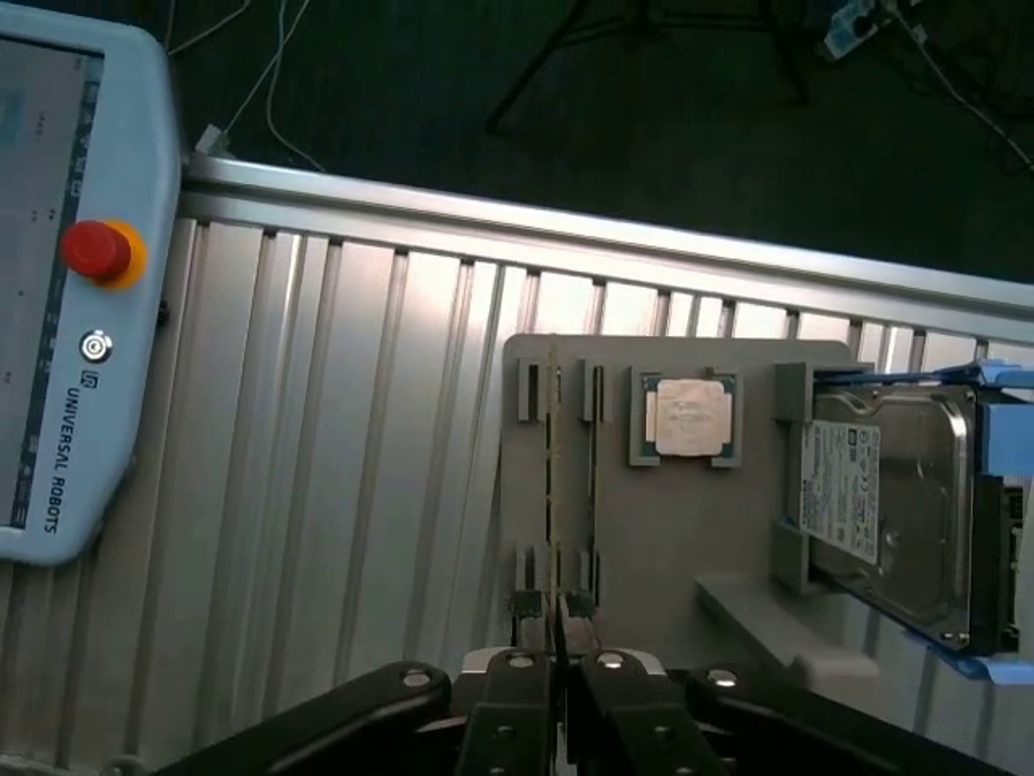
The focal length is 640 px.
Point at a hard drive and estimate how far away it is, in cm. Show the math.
Location: (913, 529)
Opposite edges: (912, 385), (912, 628)
Size in pixels = 628 - 385 = 243 px
Actual size ~ 10.0 cm
Distance = focal length * actual size / size in pixels = 640 * 10.0 / 243 = 26.3 cm
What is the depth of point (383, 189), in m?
0.378
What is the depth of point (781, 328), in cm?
38.4
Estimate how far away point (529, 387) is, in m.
0.356
